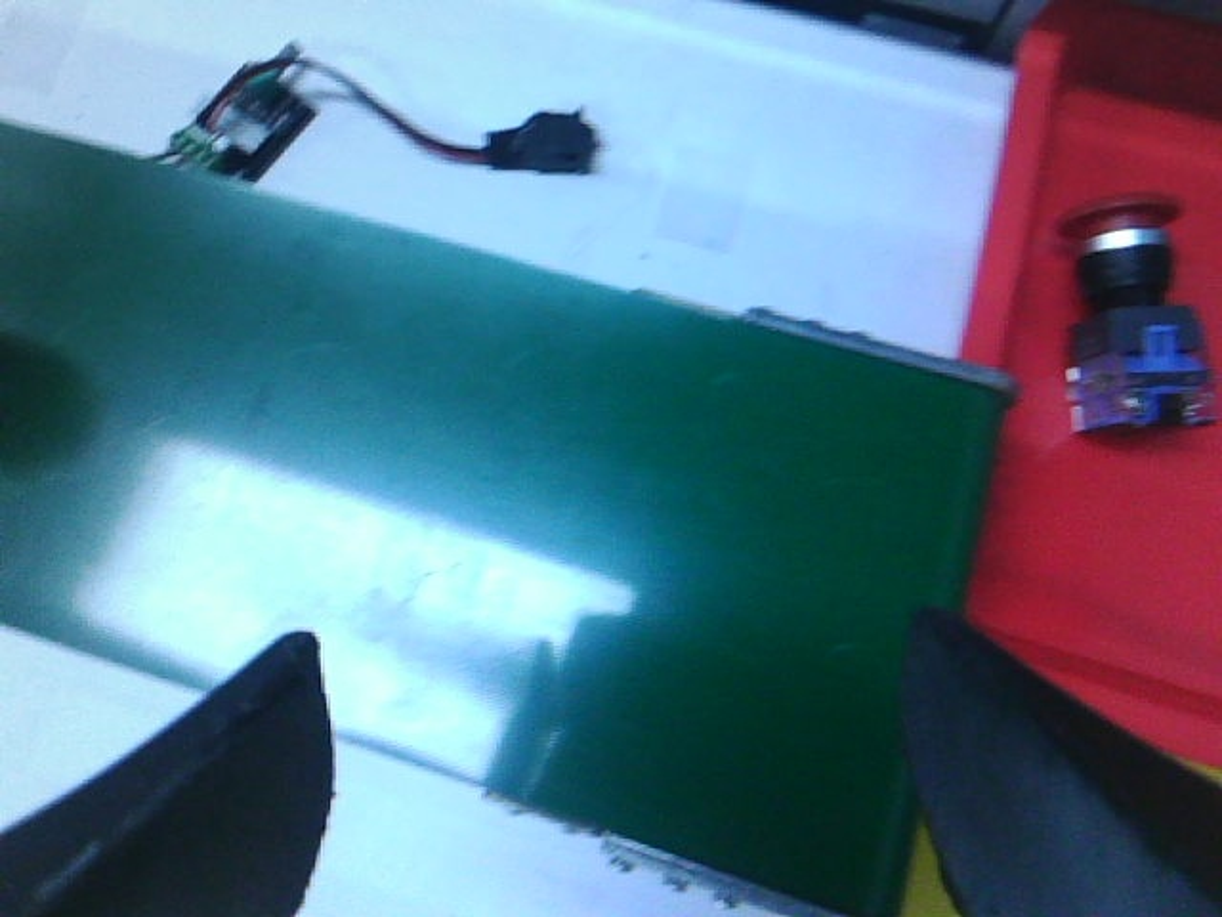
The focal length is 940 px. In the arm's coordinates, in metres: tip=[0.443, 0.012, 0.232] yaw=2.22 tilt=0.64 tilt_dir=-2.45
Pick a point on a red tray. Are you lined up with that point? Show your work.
Red tray: at (1096, 583)
Spot straight below the gripper: (644, 703)
Offset right in the picture: about 0.150 m
Offset up in the picture: about 0.038 m
Picture right, in the arm's axes = (cos(yaw), sin(yaw)) = (cos(2.22), sin(2.22)) = (-0.605, 0.797)
Picture up, in the arm's axes = (-sin(yaw), cos(yaw)) = (-0.797, -0.605)
Move = offset right * picture right + offset up * picture up = 0.150 * (-0.605, 0.797) + 0.038 * (-0.797, -0.605) = (-0.121, 0.097) m
Goal = tip + move = (0.443, 0.012) + (-0.121, 0.097) = (0.322, 0.109) m
Length of the move = sqrt((-0.121)^2 + 0.097^2) = 0.155 m
Lined up (within 0.02 m)? 0.155 >= 0.02, so no
